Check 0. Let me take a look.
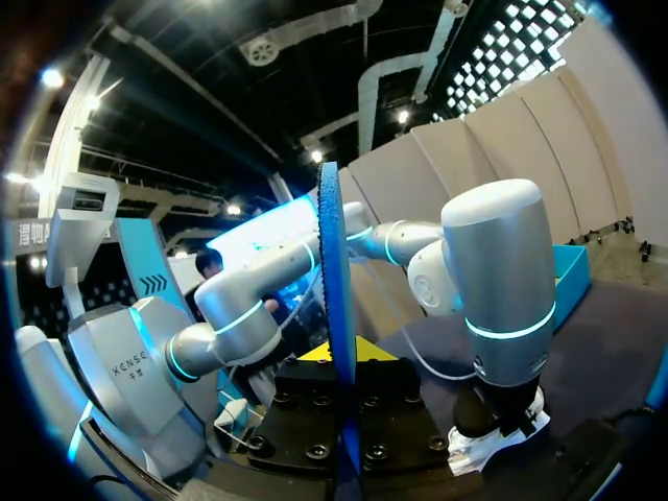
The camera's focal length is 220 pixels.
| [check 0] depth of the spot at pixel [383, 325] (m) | 2.2 |
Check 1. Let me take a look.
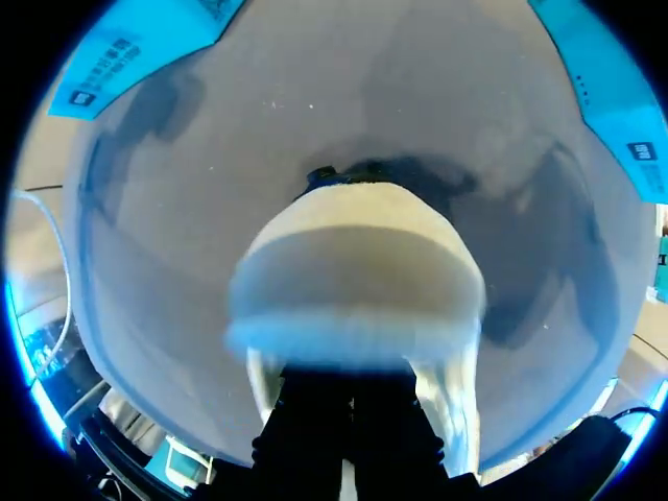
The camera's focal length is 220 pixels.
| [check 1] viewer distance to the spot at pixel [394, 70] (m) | 0.1 |
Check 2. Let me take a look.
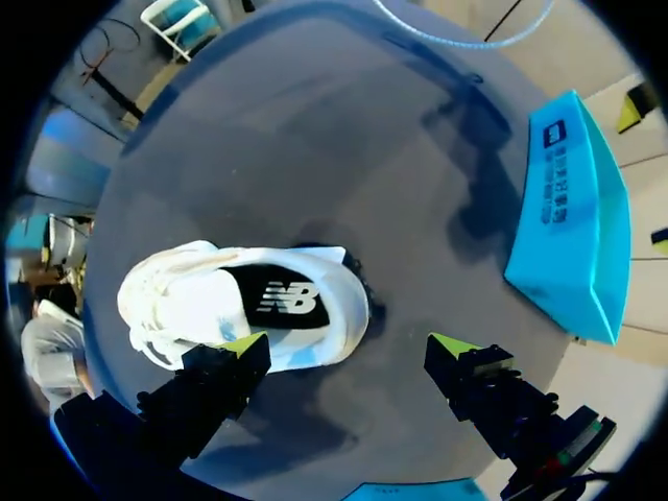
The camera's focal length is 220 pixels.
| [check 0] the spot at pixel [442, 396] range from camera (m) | 0.5 |
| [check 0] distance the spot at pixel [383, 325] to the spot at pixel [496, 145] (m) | 2.3 |
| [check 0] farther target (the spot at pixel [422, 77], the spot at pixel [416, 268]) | spot at pixel [422, 77] |
